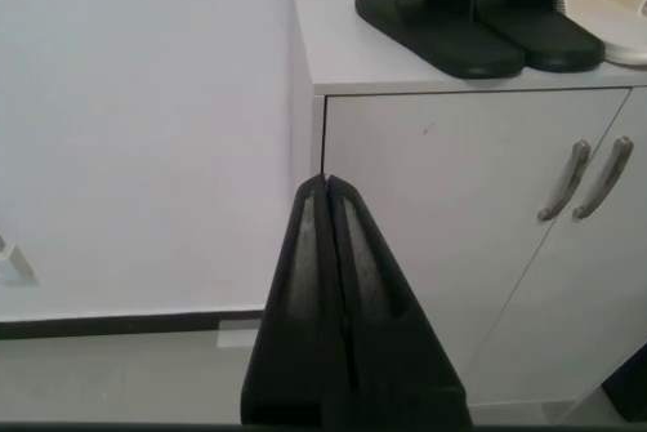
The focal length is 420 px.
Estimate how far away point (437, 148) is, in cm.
38.6
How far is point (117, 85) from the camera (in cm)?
64.0
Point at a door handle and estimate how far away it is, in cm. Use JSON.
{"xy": [624, 146], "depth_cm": 39.5}
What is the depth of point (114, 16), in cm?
57.8
